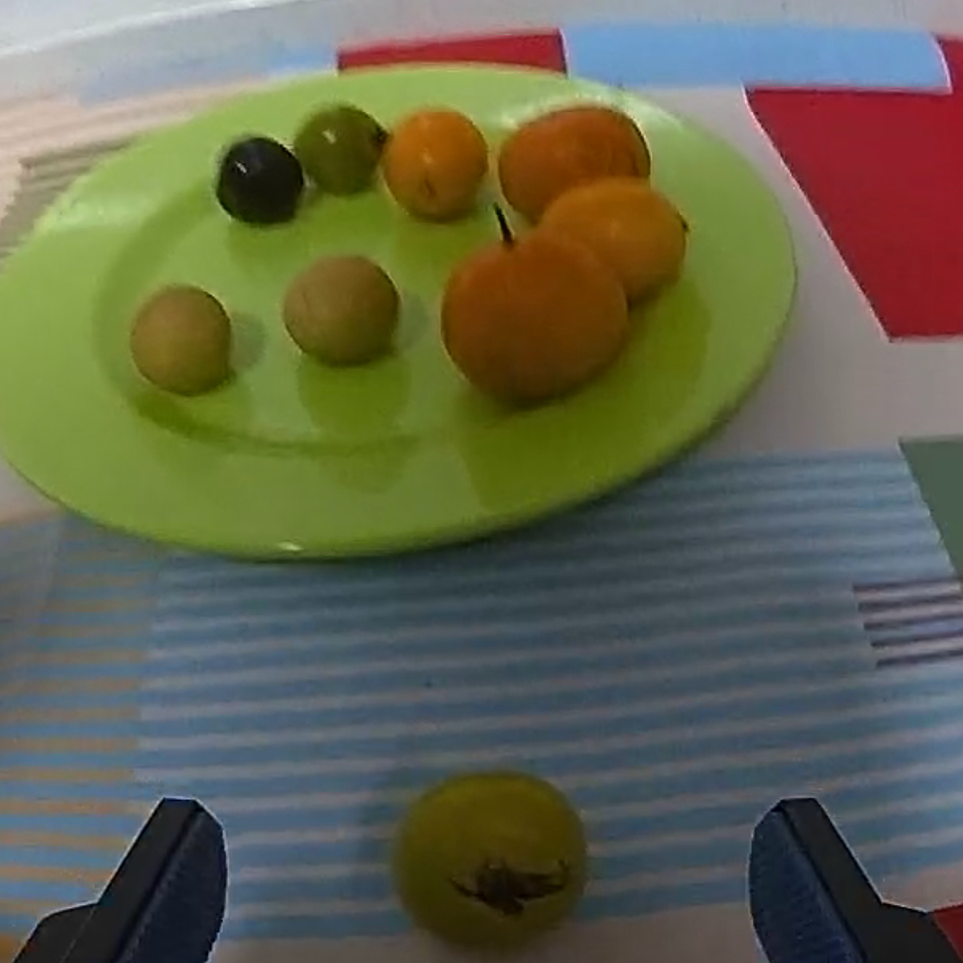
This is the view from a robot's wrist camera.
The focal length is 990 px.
To drag the big green plate near (298,454) away from the centre of the photo, which way should it be pulled, right or left?
left
To tow the big green plate near (298,454) further from the centre of the photo, which side of it should the rope be tied to, right or left?
left
